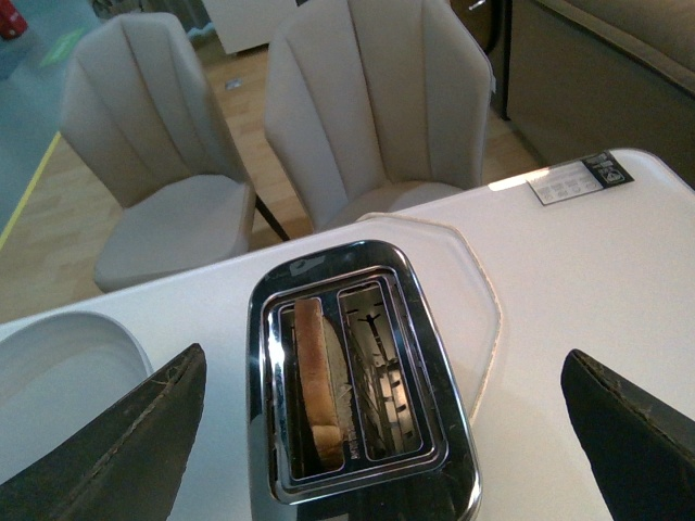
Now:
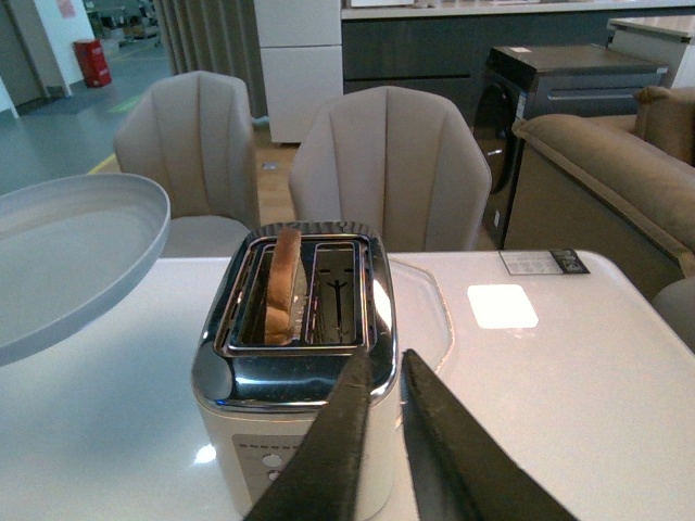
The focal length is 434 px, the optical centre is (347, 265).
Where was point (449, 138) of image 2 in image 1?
[433, 31]
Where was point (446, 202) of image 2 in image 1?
[445, 108]
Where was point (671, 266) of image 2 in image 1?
out of view
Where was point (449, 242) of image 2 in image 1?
[456, 151]
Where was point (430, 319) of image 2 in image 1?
[469, 288]
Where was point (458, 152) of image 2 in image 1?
[448, 46]
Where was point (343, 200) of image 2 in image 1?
[330, 135]
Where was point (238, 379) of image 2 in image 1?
out of view
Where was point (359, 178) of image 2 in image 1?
[342, 105]
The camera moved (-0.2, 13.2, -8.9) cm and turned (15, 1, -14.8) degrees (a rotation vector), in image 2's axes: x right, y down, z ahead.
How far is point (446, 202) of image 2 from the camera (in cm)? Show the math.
Same point in image 1: (445, 108)
Lens distortion: small
Corrected for the turn = (445, 108) rotated by (-15, -1, 14.8) degrees = (453, 254)
Shift in y = 254 - 202 = 52 px
Pixels from centre = 254 - 265 = -11 px
Depth = (focal length * move down - pixels from centre * move ahead) / shift = (434 * 13.2 - (-11) * (-8.9)) / 52 = (5728.8 - 97.9) / 52 = 5630.9 / 52 = 108.3 cm
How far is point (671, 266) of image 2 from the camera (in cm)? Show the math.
Same point in image 1: out of view, so can't triangulate
Depth ≈ 100.6 cm
